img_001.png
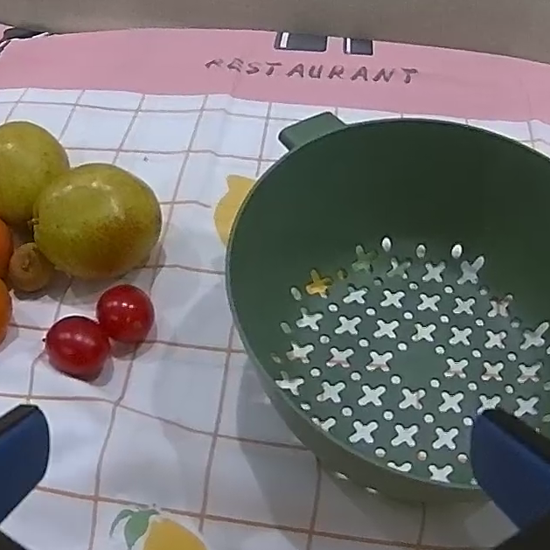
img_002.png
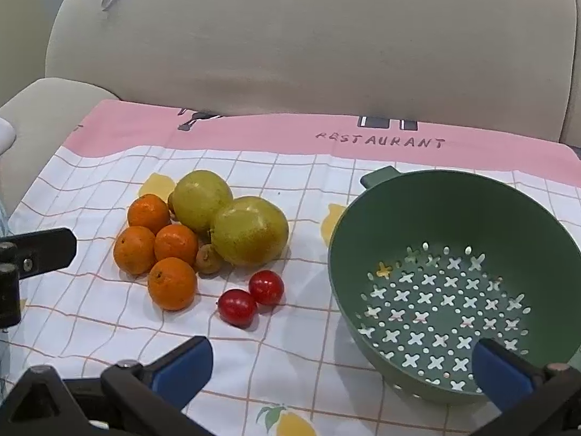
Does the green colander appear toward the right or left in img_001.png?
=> right
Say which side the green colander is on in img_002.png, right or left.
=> right
